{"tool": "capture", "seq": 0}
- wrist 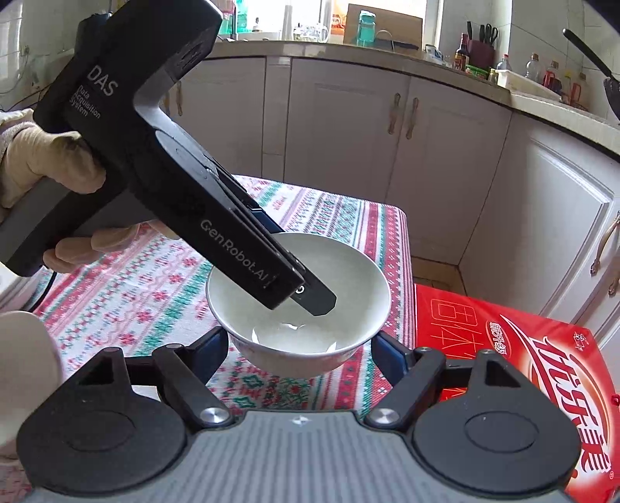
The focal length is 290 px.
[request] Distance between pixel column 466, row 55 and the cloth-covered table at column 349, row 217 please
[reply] 118.7 centimetres
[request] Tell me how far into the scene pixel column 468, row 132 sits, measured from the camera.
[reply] 77.2 centimetres
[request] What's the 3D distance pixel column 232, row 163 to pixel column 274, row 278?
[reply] 104.8 centimetres
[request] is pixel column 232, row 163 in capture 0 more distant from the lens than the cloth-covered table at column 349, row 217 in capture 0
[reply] yep
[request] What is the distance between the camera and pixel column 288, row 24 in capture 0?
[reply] 98.9 centimetres
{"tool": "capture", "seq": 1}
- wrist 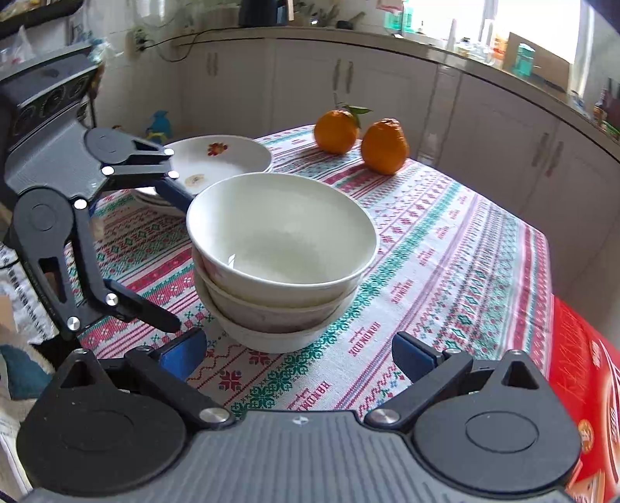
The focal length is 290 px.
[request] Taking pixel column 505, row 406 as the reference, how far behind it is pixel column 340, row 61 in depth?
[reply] 90.4 centimetres
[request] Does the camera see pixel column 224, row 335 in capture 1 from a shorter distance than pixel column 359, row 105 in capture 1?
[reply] yep
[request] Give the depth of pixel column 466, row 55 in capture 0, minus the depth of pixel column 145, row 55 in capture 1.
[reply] -37.9 centimetres
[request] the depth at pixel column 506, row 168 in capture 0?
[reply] 74.6 centimetres
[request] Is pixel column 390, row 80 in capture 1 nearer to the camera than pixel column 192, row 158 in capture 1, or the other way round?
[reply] pixel column 192, row 158 in capture 1
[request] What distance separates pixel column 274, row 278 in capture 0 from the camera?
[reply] 11.2 centimetres
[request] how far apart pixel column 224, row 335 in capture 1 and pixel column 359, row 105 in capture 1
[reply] 112.4 centimetres
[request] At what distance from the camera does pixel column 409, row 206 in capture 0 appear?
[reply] 99.9 centimetres
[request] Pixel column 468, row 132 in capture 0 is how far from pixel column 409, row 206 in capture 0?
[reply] 36.0 centimetres
